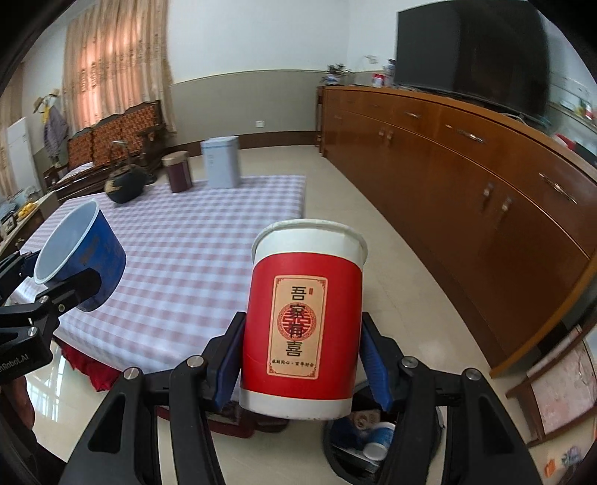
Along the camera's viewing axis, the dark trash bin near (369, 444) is 356 millimetres out.
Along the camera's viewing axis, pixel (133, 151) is 1805 millimetres out.
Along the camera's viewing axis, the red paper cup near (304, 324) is 85 millimetres out.
